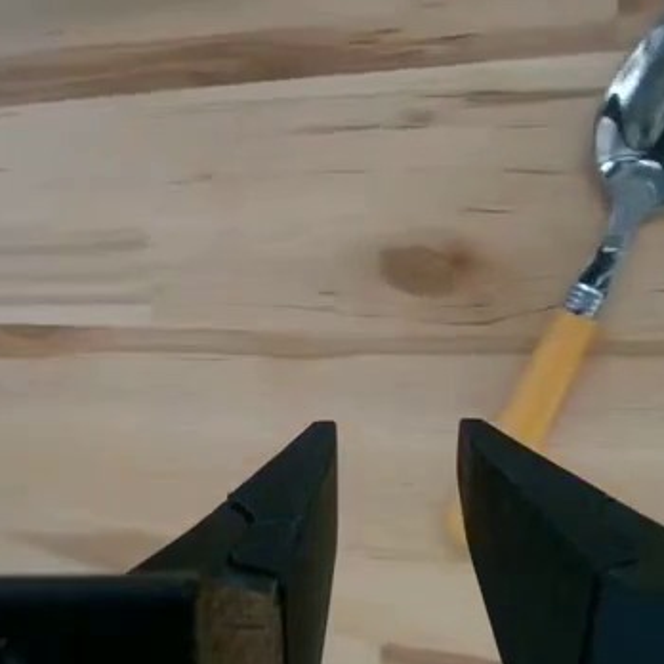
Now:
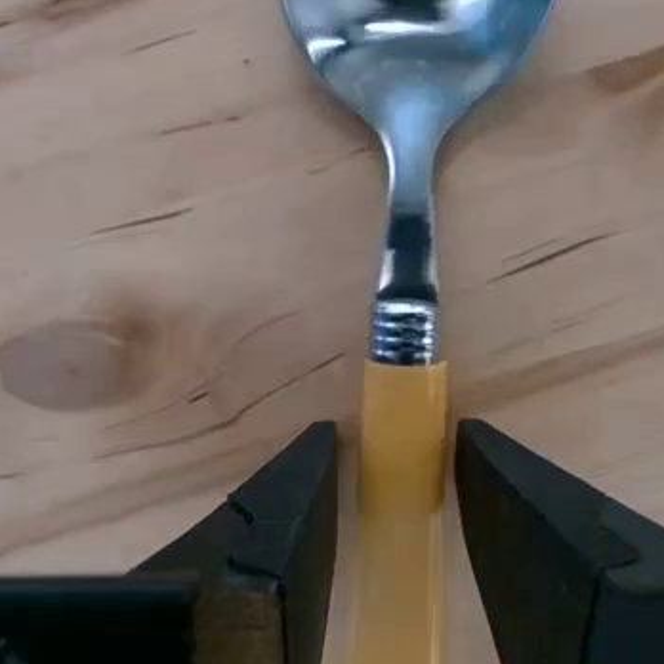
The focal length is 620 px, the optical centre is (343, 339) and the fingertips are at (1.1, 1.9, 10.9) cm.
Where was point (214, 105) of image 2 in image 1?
[538, 164]
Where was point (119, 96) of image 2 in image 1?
[491, 146]
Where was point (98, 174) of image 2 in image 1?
[467, 181]
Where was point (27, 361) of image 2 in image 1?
[395, 262]
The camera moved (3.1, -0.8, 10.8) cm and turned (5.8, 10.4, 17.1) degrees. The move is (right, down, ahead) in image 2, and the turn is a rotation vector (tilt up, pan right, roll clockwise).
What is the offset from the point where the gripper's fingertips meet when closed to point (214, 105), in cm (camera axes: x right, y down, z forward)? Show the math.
Same point in image 1: (538, 164)
Lens distortion: small
With the camera's turn undone = (538, 164) rotated by (-5.8, -10.4, -17.1) degrees = (371, 204)
Shift in x = 371 - 214 = 157 px
Pixels from centre = 371 - 343 = 28 px
Depth = (focal length * move right - pixels from centre * move ahead) / shift = (620 * 3.1 - 28 * 10.8) / 157 = (1922 - 302.4) / 157 = 1619.6 / 157 = 10.3 cm
Right of the camera = (x - centre x) * depth / focal length = (214 - 343) * 10.3 / 620 = -2.1 cm
Down from the camera = (y - centre y) * depth / focal length = (105 - 339) * 10.3 / 620 = -3.9 cm
Offset = (right, down, depth) - fingertips = (-2.1, -3.9, 10.3) - (1.1, 1.9, 10.9) = (-3.2, -5.8, -0.6) cm
Would closing now pinch that exact spot? no
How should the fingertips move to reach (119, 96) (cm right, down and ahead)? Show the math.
Same point in image 1: (491, 146)
Lens distortion: small
With the camera's turn undone = (491, 146) rotated by (-5.8, -10.4, -17.1) degrees = (324, 198)
Shift in x = 324 - 119 = 205 px
Pixels from centre = 324 - 343 = -19 px
Depth = (focal length * move right - pixels from centre * move ahead) / shift = (620 * 3.1 - (-19) * 10.8) / 205 = (1922 - (-205.2)) / 205 = 2127.2 / 205 = 10.4 cm
Right of the camera = (x - centre x) * depth / focal length = (119 - 343) * 10.4 / 620 = -3.8 cm
Down from the camera = (y - centre y) * depth / focal length = (96 - 339) * 10.4 / 620 = -4.1 cm
Offset = (right, down, depth) - fingertips = (-3.8, -4.1, 10.4) - (1.1, 1.9, 10.9) = (-4.9, -6.0, -0.5) cm
Would closing now pinch that exact spot? no
